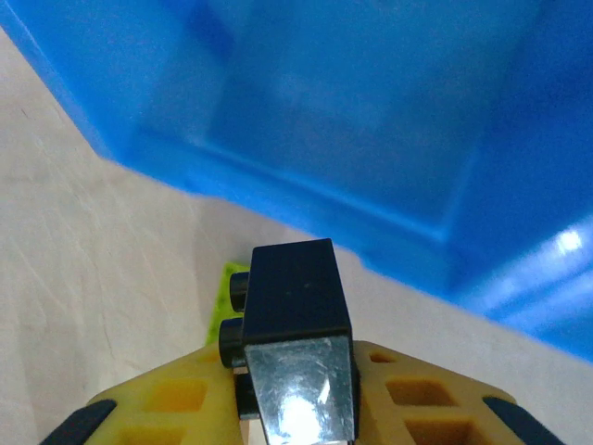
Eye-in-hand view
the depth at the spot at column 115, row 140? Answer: 13.0 cm
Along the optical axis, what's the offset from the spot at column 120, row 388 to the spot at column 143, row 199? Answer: 13.4 cm
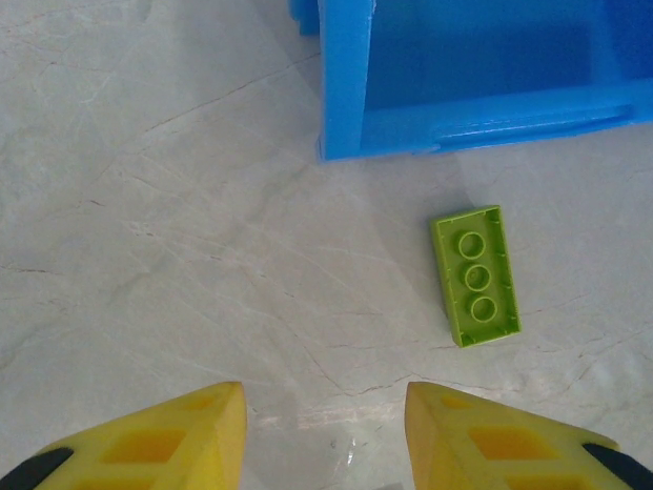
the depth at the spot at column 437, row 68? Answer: 19.2 cm
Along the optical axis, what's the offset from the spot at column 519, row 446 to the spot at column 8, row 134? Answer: 11.0 cm
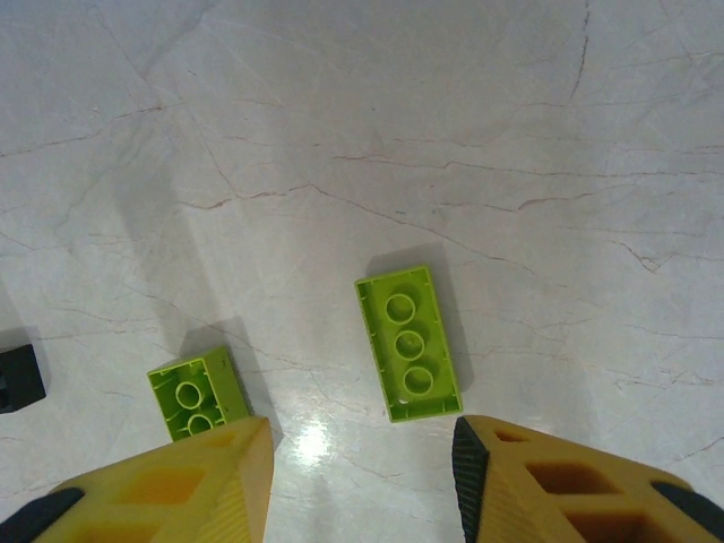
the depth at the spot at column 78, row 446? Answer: 24.7 cm
